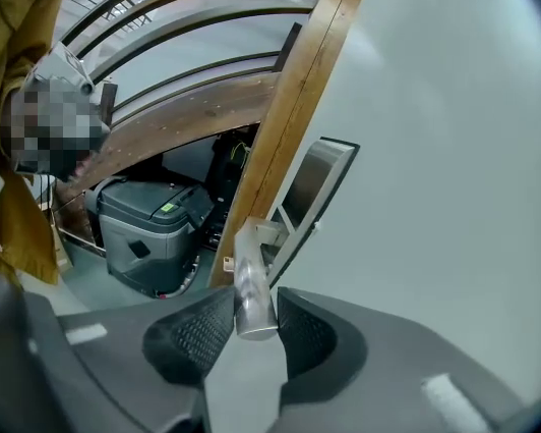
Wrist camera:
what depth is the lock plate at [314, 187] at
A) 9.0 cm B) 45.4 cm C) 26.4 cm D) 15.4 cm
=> D
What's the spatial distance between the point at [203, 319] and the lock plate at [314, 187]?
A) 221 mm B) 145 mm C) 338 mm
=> B
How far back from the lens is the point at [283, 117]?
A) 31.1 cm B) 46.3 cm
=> B
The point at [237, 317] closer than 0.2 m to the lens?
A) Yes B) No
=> A
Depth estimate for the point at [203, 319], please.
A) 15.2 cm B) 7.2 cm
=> B
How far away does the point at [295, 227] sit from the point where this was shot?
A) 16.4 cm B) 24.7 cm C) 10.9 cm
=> A
